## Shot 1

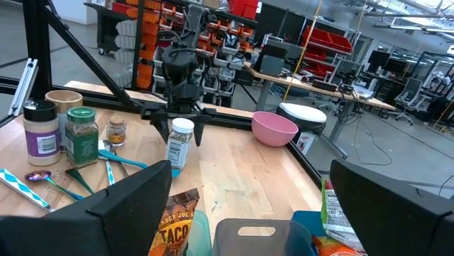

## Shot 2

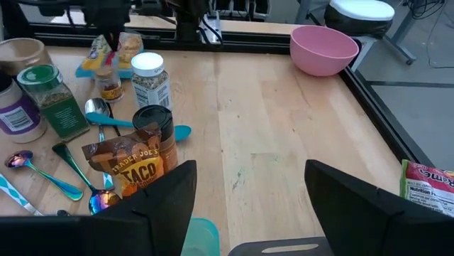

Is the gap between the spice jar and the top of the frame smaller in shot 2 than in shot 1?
yes
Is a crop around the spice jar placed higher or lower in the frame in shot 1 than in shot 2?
lower
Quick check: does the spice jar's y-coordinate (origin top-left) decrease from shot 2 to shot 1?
no
